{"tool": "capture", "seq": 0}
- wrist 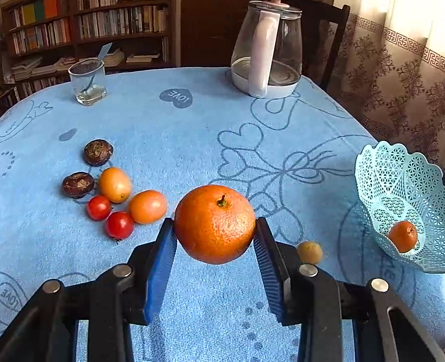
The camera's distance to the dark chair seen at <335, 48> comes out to 98.3 cm.
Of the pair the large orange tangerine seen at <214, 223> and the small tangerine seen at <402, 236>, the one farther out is the small tangerine.
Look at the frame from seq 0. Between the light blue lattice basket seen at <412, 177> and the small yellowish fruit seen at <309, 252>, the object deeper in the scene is the light blue lattice basket.
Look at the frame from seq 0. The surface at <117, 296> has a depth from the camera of 6.3 cm.
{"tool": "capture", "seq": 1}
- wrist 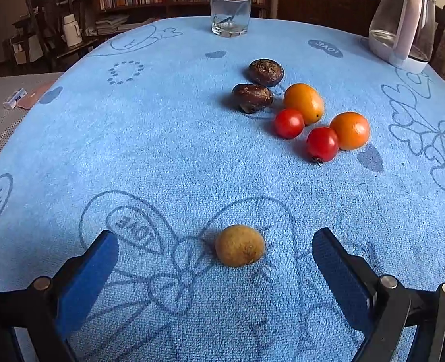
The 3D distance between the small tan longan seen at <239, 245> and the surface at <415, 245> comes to 14.4 cm.
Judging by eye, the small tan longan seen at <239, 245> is 12.7 cm from the camera.
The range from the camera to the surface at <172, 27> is 40.3 cm.
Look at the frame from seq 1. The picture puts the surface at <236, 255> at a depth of 12.7 cm.
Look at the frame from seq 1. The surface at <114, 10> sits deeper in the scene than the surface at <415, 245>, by 150.2 cm.
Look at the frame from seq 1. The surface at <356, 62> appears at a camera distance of 33.4 cm.
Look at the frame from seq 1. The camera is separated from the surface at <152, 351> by 10.2 cm.
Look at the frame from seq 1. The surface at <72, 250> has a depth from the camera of 13.4 cm.
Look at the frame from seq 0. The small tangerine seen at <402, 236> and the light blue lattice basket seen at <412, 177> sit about 13.6 cm from each other.
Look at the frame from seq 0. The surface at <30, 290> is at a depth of 17.2 cm.
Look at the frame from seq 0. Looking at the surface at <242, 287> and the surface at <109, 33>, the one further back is the surface at <109, 33>.
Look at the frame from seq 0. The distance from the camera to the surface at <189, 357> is 16.2 cm.
